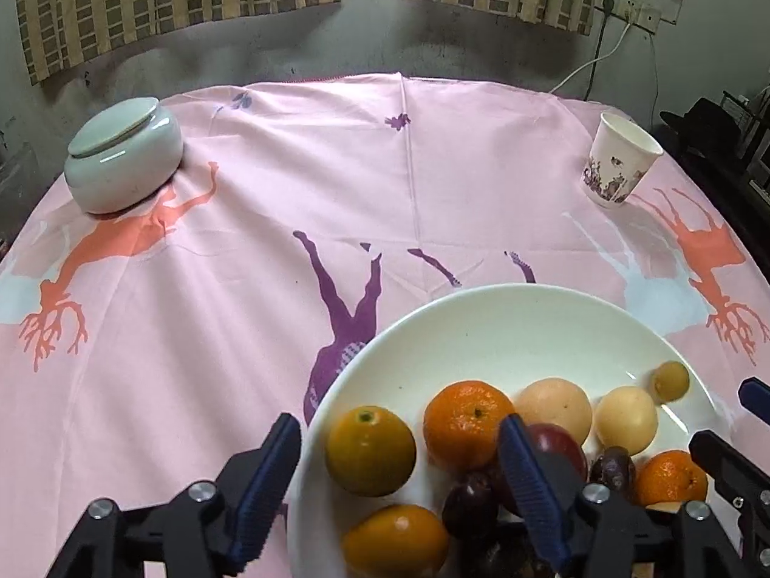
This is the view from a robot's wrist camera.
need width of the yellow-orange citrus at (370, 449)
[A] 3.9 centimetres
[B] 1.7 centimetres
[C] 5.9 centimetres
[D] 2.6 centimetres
[A] 3.9 centimetres
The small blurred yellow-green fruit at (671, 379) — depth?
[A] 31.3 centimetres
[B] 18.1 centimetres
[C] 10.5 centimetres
[B] 18.1 centimetres
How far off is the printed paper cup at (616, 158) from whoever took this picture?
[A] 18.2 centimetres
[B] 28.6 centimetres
[B] 28.6 centimetres
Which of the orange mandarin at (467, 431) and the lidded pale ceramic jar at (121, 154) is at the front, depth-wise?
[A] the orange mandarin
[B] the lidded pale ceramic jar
[A] the orange mandarin
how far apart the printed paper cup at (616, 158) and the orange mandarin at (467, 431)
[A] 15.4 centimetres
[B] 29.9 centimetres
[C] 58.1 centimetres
[B] 29.9 centimetres
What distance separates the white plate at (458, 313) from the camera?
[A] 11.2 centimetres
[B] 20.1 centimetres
[B] 20.1 centimetres
